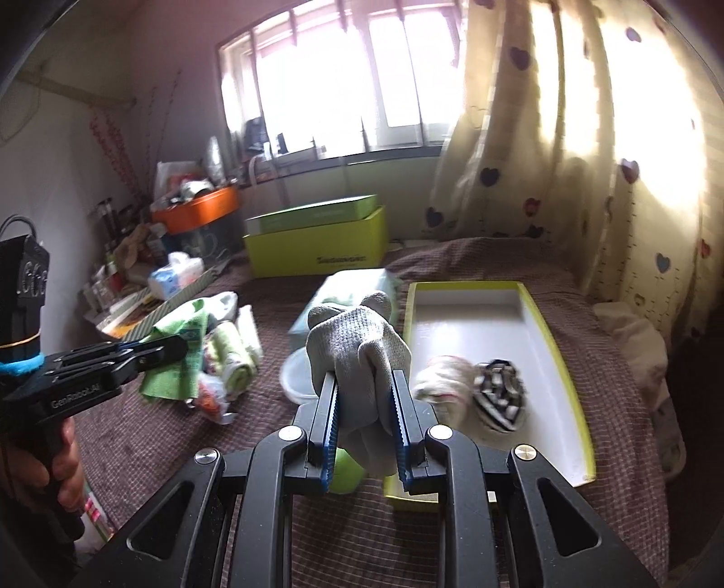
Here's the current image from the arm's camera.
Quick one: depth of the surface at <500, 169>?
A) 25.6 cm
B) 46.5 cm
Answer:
B) 46.5 cm
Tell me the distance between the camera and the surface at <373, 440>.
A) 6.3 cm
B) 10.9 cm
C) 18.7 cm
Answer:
B) 10.9 cm
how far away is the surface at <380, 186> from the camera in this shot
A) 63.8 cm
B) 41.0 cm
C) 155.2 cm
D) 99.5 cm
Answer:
A) 63.8 cm
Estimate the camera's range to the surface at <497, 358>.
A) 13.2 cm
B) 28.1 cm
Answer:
B) 28.1 cm
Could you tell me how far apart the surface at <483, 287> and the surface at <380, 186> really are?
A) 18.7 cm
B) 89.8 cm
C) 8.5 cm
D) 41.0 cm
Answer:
D) 41.0 cm
